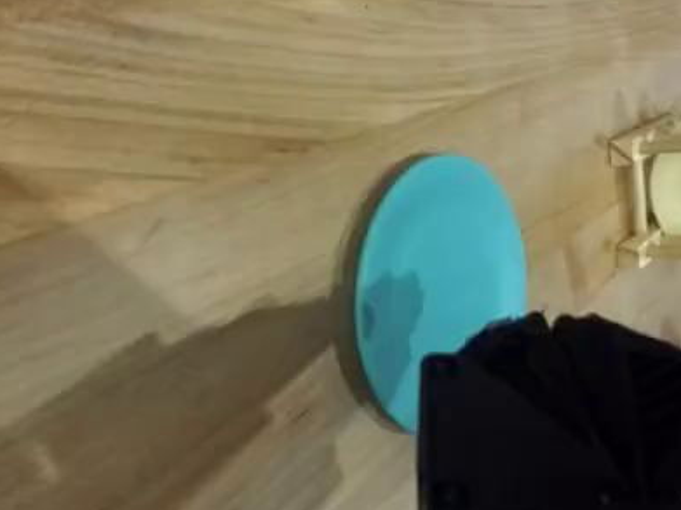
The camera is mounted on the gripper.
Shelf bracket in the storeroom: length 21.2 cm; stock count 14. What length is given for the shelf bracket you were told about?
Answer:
21.2 cm
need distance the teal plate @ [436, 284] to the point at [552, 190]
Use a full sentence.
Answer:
The distance from the teal plate @ [436, 284] to the point at [552, 190] is 118 mm.
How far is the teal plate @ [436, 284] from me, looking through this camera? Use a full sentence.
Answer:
The range from the camera to the teal plate @ [436, 284] is 255 mm.
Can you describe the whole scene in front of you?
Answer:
A wooden surface with visible grain fills the view, and a round teal plate rests on it near the middle. My black gripper covers the lower right corner and a shadow falls across the lower left. At the right edge, part of a pale wooden frame holds something light yellow.
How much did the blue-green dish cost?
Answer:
I can't tell its price from a photo.
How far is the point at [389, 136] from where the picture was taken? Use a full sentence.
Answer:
The point at [389, 136] is at a depth of 238 mm.
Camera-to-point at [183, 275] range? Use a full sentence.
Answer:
From where the picture was taken, the point at [183, 275] is about 180 mm away.
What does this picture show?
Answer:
A teal plate lies on a wooden surface, with a black gripper in the lower right and part of a light wooden rack at the right edge.
